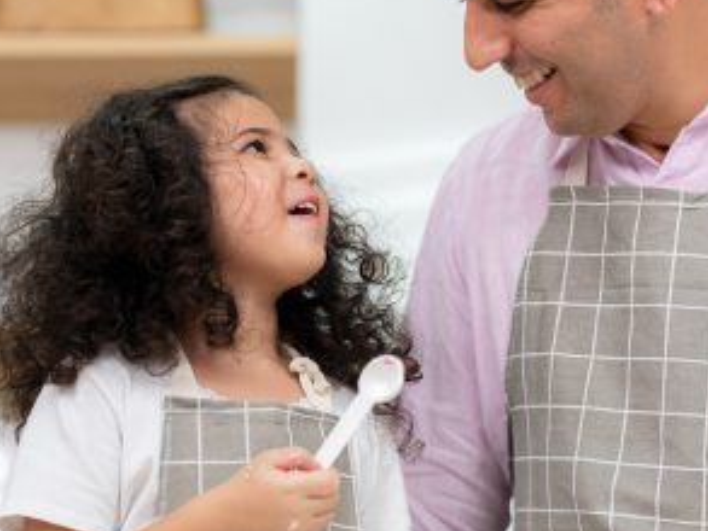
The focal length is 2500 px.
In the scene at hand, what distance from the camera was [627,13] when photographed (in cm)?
215

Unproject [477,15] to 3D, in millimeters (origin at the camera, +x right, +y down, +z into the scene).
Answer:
(106, -215, 2158)

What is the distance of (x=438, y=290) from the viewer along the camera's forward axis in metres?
2.25

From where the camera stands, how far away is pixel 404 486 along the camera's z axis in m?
2.16

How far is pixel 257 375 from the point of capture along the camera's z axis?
2.06 meters

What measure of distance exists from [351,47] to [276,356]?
1.95 meters

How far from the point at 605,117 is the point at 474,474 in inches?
13.0

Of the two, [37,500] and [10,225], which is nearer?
[37,500]

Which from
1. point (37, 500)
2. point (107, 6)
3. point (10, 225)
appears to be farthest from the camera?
point (107, 6)

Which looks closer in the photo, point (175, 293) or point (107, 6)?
point (175, 293)

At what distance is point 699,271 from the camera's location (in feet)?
6.88

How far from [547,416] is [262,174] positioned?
12.3 inches

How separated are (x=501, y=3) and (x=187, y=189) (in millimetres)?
315

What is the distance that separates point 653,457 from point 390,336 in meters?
0.30

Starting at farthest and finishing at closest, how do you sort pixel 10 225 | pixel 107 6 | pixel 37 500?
pixel 107 6
pixel 10 225
pixel 37 500

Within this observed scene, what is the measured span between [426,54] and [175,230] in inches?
78.6

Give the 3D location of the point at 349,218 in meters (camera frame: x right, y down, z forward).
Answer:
(0.00, -0.05, 2.44)

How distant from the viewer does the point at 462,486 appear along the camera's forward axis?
7.19ft

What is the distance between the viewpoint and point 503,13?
2.15 m

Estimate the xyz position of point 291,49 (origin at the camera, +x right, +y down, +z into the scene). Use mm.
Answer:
(-102, -352, 4067)

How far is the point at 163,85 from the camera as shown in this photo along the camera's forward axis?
7.42ft

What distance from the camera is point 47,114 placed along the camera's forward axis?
4.41 m
